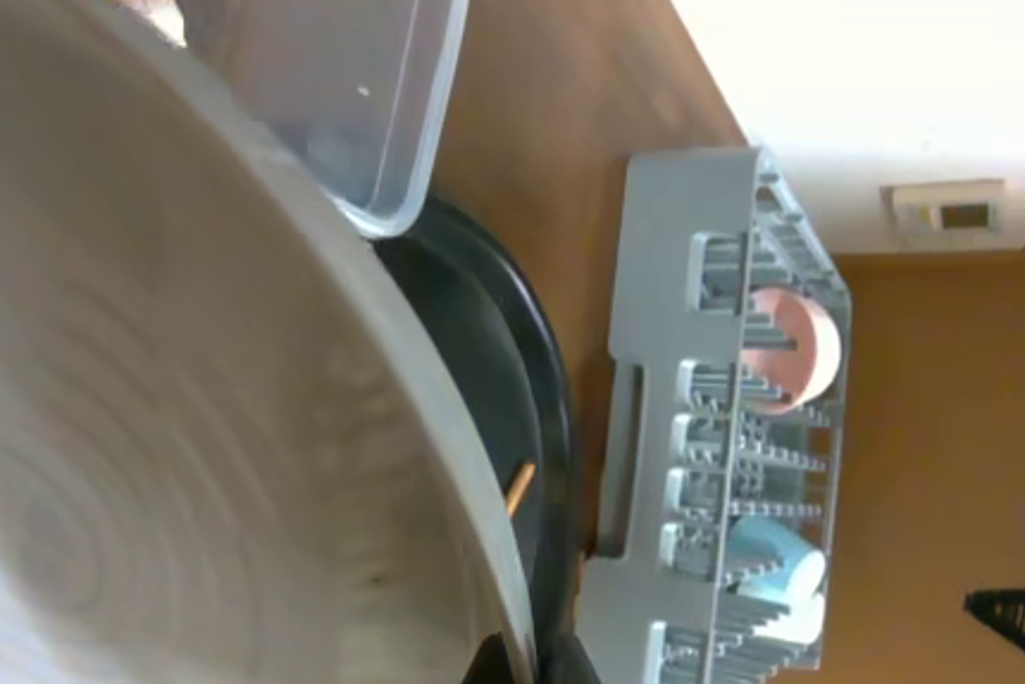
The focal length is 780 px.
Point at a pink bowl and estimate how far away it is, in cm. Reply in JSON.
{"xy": [799, 349], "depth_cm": 74.0}
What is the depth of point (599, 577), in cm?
57.4
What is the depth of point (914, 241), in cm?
106.0
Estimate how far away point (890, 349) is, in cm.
107.6
